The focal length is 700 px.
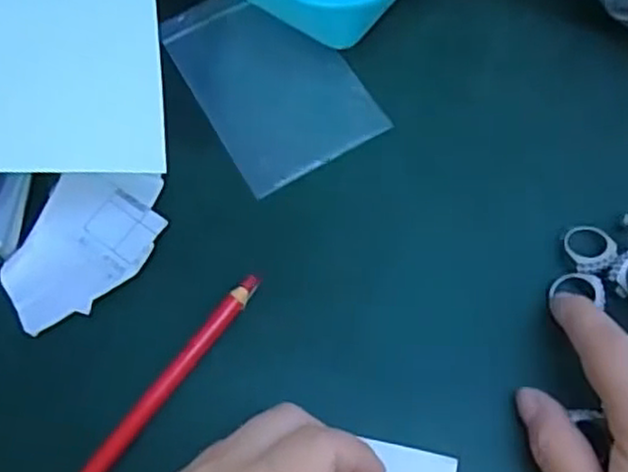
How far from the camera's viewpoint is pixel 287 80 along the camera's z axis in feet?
1.24

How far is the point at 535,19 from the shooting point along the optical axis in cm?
38.2

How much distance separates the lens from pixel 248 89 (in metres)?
0.38

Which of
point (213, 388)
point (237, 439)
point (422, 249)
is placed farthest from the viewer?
point (422, 249)

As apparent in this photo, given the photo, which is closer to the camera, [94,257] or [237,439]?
[237,439]

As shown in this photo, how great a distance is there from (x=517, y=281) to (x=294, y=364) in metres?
0.11

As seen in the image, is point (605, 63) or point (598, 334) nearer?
point (598, 334)

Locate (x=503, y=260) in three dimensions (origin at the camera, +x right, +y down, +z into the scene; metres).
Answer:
(0.092, 0.012, 0.339)

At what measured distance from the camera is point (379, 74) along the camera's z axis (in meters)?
0.37

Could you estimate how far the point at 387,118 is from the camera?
14.20 inches

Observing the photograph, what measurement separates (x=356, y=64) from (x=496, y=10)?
0.08 m

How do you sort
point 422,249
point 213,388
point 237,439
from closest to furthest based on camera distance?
point 237,439, point 213,388, point 422,249

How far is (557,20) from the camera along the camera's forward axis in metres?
0.38

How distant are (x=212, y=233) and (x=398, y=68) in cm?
13.2

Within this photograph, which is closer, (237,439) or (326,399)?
(237,439)

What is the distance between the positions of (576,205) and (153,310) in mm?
207

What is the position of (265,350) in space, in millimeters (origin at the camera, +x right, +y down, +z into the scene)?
(-23, 53, 325)

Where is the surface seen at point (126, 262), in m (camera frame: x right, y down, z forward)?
(-0.088, 0.013, 0.333)

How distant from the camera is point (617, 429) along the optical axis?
25.8 cm

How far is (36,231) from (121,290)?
5.3 centimetres

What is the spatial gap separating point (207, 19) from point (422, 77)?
4.86 inches

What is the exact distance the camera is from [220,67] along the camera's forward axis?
1.248 ft

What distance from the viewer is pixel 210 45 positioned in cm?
38.5
